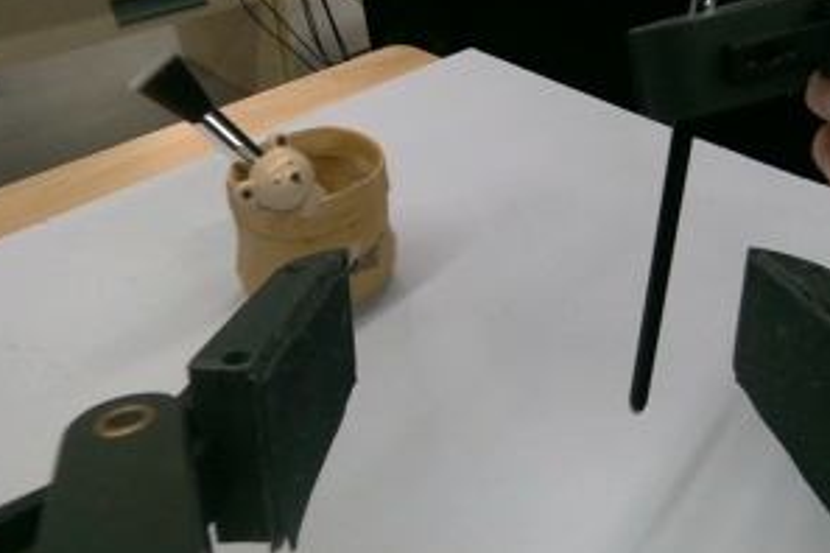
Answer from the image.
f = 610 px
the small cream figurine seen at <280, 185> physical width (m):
0.03
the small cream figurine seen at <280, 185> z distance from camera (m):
0.26
